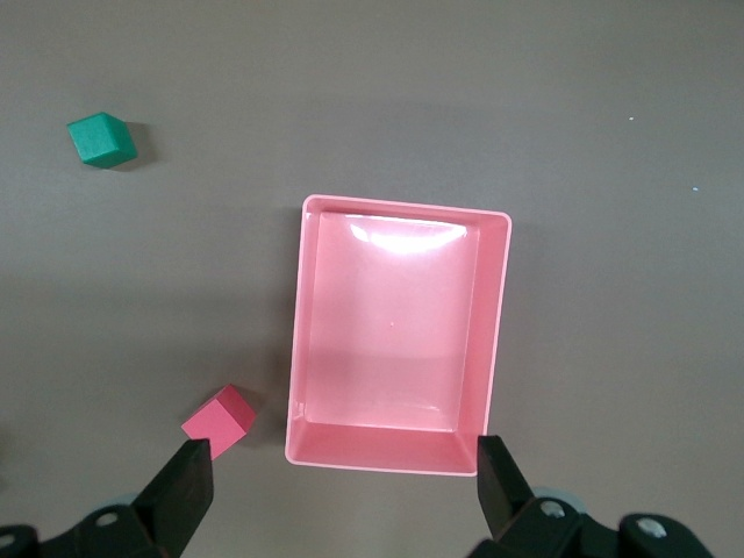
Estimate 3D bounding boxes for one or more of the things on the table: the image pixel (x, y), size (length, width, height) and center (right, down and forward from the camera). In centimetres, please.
- green cube: [101, 141]; [5.8, 5.7, 5.1]; [-33.2, -17.2, 56.7] cm

